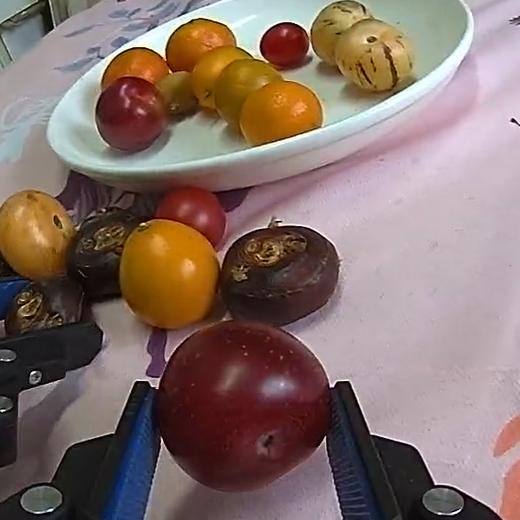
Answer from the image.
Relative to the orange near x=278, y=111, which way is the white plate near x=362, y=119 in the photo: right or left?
right
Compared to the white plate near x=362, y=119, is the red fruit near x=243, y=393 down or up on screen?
down
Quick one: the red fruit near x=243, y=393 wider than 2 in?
no
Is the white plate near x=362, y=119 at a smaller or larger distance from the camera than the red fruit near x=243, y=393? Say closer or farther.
farther
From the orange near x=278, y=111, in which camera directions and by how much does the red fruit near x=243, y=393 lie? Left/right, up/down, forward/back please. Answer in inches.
0.6 in to the left, 3.6 in down and 4.9 in back
